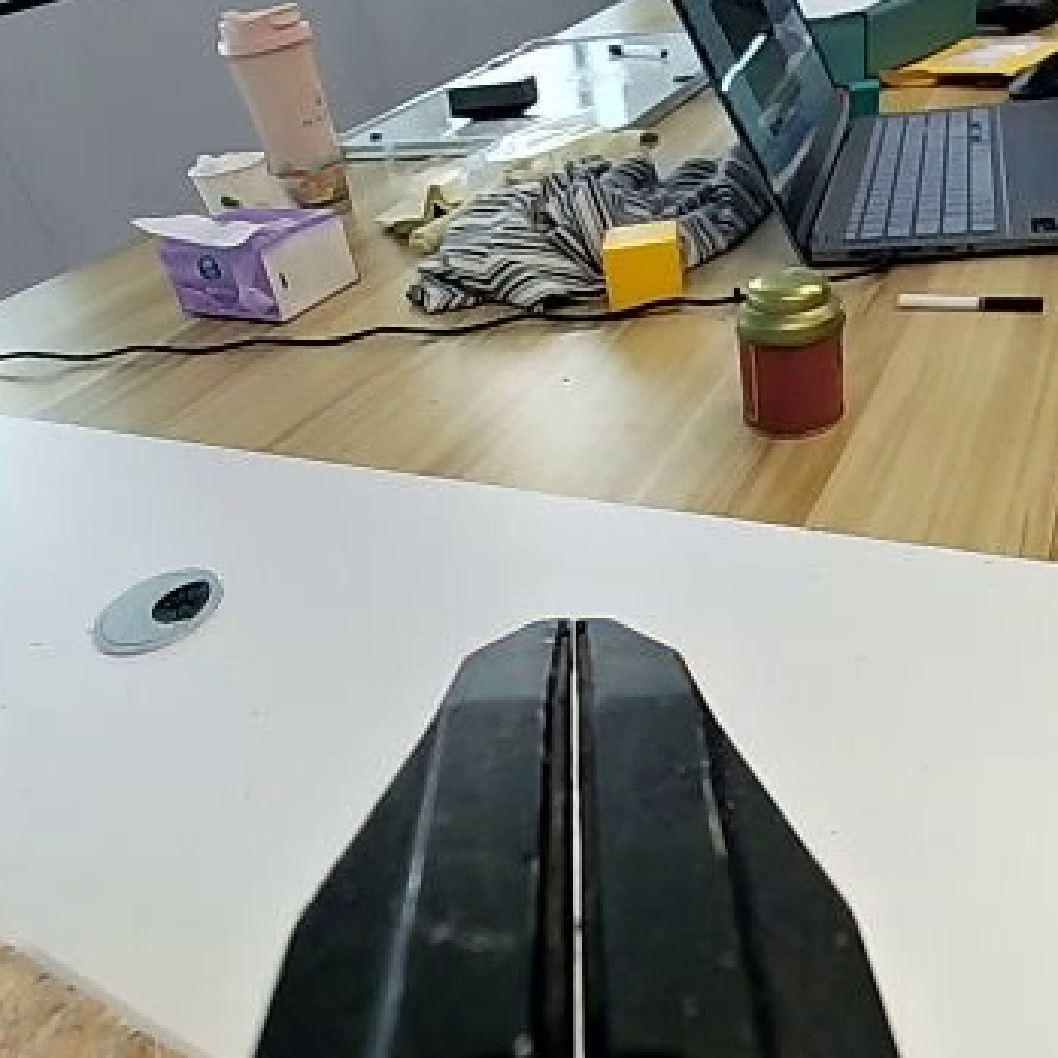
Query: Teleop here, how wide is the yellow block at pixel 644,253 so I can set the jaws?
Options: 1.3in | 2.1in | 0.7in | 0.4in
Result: 2.1in
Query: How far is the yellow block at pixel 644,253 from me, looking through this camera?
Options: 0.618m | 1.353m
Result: 0.618m
